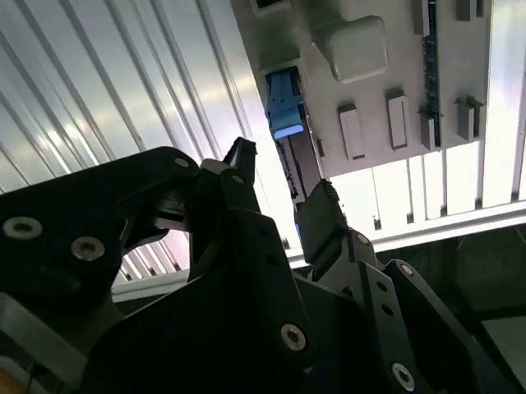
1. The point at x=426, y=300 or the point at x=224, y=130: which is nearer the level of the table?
point at x=224, y=130
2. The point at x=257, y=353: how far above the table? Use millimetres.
300
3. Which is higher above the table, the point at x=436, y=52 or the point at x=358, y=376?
point at x=358, y=376
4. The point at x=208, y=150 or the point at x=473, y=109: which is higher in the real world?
point at x=473, y=109
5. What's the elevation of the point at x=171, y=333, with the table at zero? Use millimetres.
299
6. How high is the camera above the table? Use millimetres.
337
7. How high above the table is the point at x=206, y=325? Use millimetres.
294
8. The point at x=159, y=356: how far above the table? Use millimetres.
304
